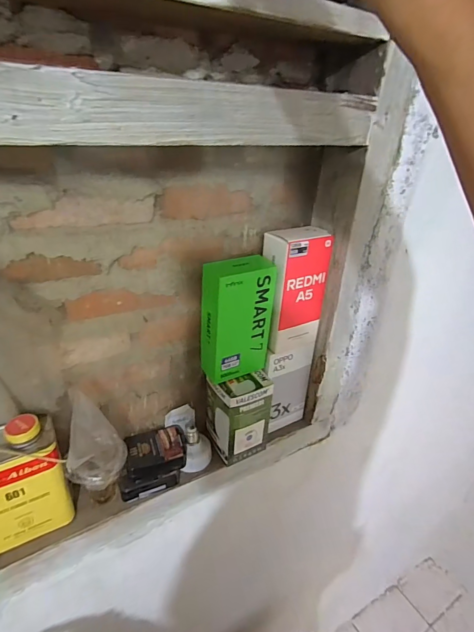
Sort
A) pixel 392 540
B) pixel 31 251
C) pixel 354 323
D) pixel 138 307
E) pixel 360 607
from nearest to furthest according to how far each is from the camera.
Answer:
pixel 31 251
pixel 138 307
pixel 354 323
pixel 360 607
pixel 392 540

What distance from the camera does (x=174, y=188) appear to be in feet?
1.608

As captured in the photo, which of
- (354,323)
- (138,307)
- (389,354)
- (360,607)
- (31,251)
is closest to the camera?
(31,251)

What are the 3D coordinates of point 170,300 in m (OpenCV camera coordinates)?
(-0.107, -0.025, 0.592)

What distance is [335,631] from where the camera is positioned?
1.726 m

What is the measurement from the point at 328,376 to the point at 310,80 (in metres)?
0.476

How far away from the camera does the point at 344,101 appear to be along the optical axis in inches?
16.91

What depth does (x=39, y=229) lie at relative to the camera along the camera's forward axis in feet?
1.429

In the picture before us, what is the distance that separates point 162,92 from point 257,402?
0.437 meters

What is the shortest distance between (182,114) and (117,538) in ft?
1.961

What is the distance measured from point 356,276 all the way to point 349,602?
1939 mm

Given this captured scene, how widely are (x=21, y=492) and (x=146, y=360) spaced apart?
24.2 cm

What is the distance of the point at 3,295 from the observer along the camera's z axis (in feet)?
1.362

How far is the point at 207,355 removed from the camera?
57.8cm

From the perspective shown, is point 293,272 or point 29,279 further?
point 293,272

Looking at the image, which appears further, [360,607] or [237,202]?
[360,607]

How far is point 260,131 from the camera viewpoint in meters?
0.389

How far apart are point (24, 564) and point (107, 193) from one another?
1.672ft

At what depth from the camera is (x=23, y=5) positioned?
35.0cm

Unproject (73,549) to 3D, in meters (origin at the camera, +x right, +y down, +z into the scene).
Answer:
(-0.238, 0.339, 0.535)

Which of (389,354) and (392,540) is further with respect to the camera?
(392,540)

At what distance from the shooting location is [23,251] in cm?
42.9

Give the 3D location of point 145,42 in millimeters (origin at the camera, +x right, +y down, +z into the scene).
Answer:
(-100, -300, 404)
